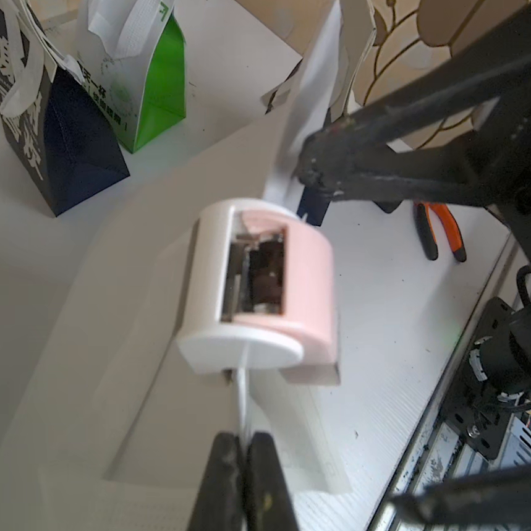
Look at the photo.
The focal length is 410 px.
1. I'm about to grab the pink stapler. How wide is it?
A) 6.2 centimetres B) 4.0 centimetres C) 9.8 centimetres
B
